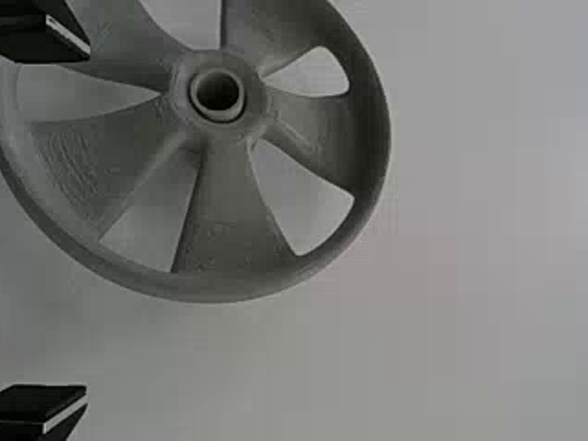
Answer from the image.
Prompt: I need the 3D location of the grey spoked wheel in the camera's coordinate frame (x right, y forward, z up). What is it in cm?
Response: -14.0, 26.0, 3.9

Prompt: How is the hub positioned relative to the camera? Give its x, y, z in cm, where the axes are x right, y forward, z up.
Response: -5.5, 29.2, 9.8

